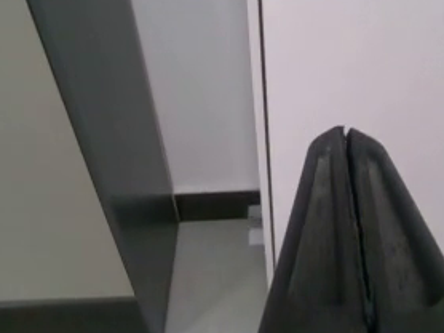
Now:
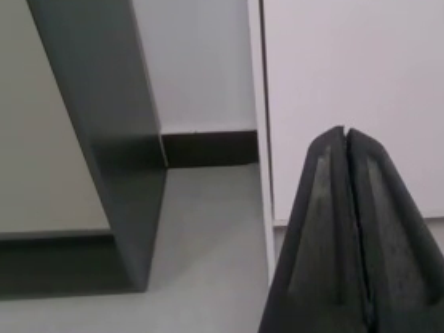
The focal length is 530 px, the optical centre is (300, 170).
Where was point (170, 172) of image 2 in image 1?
[181, 225]
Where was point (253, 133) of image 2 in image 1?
[256, 189]
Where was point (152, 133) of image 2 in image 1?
[166, 193]
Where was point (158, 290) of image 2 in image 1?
out of view
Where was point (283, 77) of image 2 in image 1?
[285, 185]
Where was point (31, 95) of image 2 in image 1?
[74, 201]
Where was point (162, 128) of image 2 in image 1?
[175, 189]
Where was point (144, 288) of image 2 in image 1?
out of view
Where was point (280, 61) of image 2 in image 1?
[282, 174]
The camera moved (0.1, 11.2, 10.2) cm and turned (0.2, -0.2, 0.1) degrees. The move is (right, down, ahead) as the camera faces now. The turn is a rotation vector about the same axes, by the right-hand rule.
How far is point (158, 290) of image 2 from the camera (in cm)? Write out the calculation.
In image 1: out of view, so can't triangulate
Depth ≈ 77.9 cm
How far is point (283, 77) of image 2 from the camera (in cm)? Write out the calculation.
In image 1: (285, 185)
Lens distortion: small
Corrected for the turn = (285, 185) rotated by (-0.2, 0.2, -0.1) degrees = (287, 187)
Shift in y = 187 - 77 = 110 px
Pixels from centre = 187 - 170 = 17 px
Depth = (focal length · move down - pixels from centre · move ahead) / shift = (530 · 11.2 - 17 · 10.2) / 110 = (5936 - 173.4) / 110 = 5762.6 / 110 = 52.4 cm
